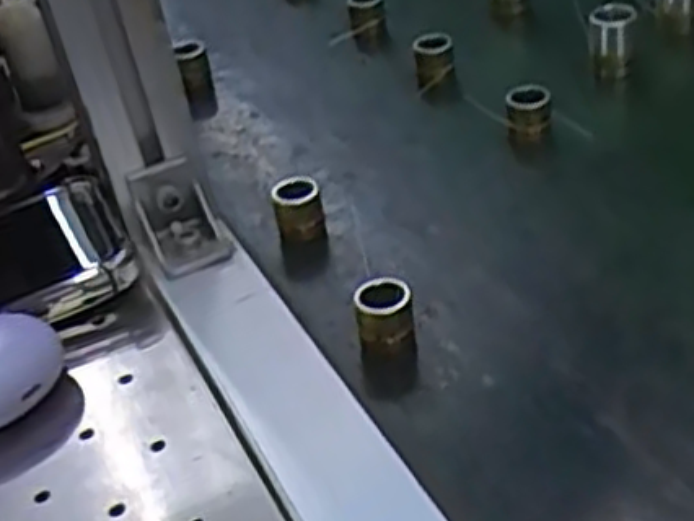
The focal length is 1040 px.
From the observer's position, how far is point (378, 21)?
602mm

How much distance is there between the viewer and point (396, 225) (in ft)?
1.47

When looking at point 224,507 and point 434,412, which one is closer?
point 224,507

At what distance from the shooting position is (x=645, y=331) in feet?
1.21

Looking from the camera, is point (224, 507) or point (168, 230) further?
point (168, 230)

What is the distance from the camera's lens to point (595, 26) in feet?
1.65

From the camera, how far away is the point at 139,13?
0.40 meters

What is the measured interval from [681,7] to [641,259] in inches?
7.31

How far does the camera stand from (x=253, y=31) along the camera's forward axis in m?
0.61

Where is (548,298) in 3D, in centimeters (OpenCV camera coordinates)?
(7.6, 1.4, 39.0)

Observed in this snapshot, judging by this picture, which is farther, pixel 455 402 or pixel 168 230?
pixel 168 230

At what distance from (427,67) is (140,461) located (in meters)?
0.27

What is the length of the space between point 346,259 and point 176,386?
0.09m

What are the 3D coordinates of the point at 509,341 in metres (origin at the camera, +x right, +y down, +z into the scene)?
(0.059, 0.029, 0.375)

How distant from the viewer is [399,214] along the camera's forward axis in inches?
17.95

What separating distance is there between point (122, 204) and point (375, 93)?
161 mm

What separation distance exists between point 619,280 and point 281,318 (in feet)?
0.43

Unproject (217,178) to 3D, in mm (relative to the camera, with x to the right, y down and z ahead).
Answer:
(-60, -38, 491)

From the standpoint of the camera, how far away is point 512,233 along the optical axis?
16.75 inches

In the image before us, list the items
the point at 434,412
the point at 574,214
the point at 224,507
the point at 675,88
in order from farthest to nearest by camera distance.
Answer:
1. the point at 675,88
2. the point at 574,214
3. the point at 434,412
4. the point at 224,507

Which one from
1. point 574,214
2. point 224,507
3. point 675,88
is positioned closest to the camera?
point 224,507

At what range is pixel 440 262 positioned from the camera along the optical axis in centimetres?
42.3
